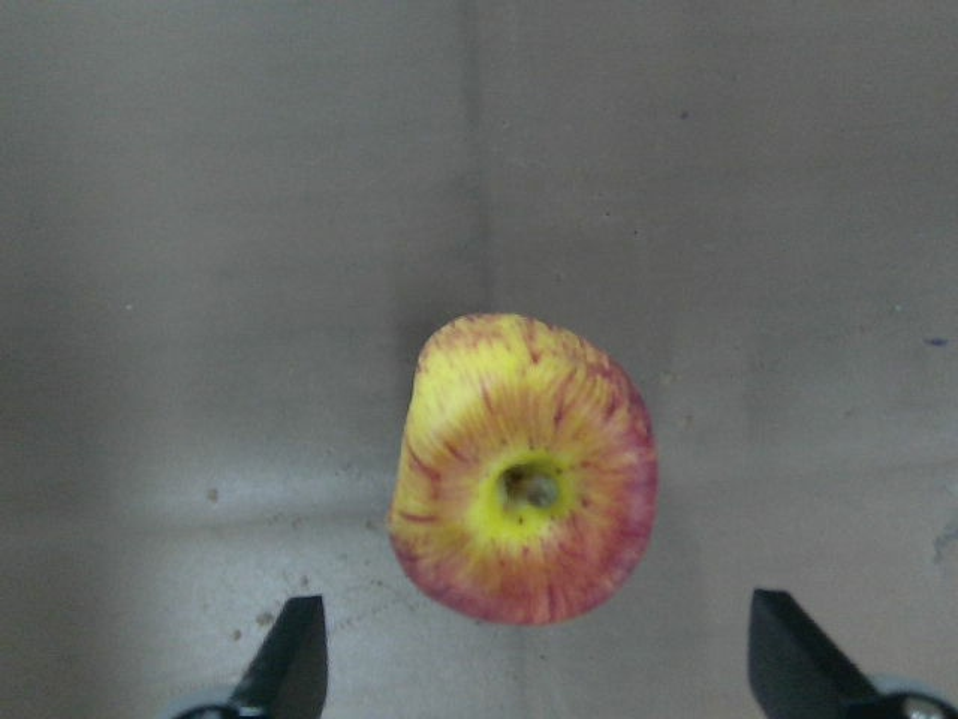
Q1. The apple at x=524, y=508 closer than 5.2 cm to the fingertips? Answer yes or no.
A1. Yes.

